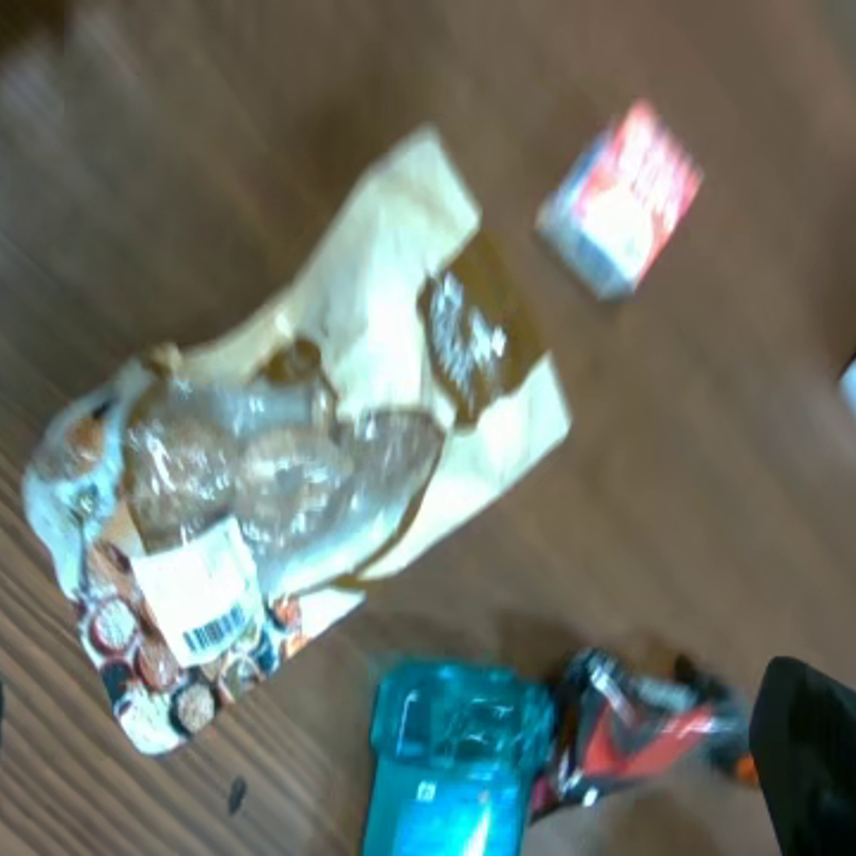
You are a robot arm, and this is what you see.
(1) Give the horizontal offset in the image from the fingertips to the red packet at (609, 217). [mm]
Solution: 111 mm right
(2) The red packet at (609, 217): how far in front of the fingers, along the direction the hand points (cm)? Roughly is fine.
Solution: 29 cm
